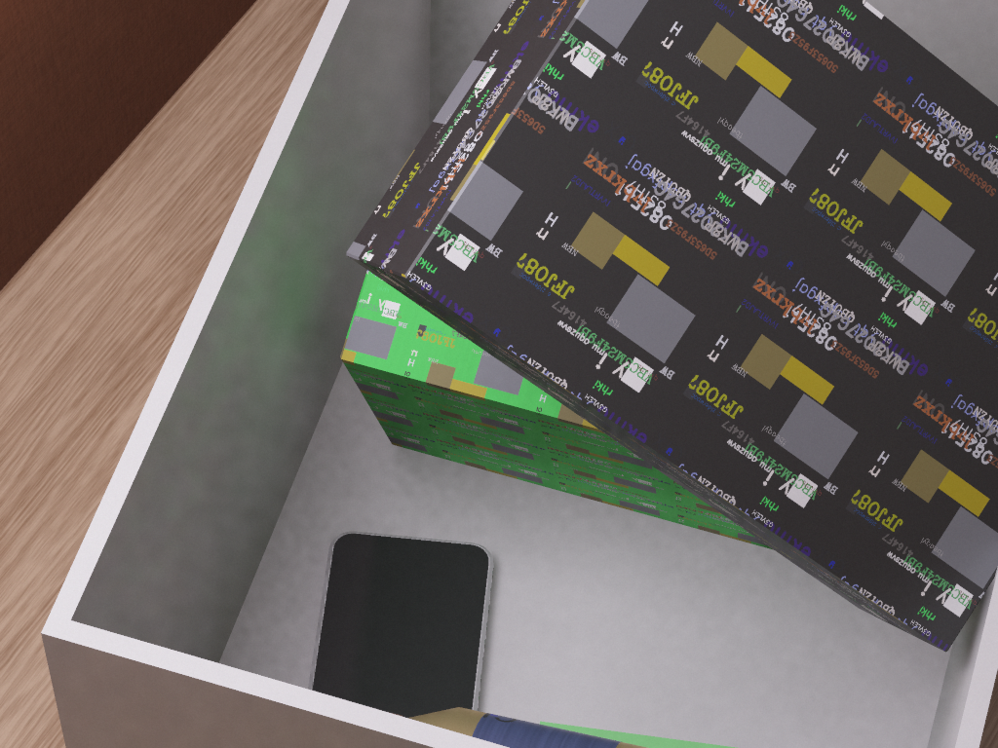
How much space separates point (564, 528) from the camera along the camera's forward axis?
120.6 cm

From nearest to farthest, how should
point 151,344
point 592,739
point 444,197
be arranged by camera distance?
point 444,197
point 592,739
point 151,344

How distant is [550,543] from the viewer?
120.1 centimetres

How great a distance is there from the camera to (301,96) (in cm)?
105.4

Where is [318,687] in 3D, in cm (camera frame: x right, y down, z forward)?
(-7.3, 12.7, 115.1)

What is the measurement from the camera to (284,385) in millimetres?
1147

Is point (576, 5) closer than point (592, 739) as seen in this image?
Yes

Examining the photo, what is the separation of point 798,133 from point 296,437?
355mm

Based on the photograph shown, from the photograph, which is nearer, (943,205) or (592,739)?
(943,205)

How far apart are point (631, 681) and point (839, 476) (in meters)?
0.257

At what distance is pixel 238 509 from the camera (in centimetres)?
112.5

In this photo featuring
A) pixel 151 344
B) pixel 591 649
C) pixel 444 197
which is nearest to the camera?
pixel 444 197

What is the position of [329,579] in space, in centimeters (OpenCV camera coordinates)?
(-7.0, 8.5, 117.9)

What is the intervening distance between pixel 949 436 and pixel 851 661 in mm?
249

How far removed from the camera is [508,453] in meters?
1.164

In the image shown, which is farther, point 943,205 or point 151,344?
point 151,344

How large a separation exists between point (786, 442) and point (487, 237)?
12.5cm

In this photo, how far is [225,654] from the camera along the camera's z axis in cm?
116.7

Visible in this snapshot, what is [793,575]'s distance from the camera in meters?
1.196

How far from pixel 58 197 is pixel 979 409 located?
64.6 centimetres

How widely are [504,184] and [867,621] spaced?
37.8cm

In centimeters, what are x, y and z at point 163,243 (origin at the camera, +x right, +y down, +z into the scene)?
(-15.2, -5.9, 128.7)

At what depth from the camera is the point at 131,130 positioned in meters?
1.495
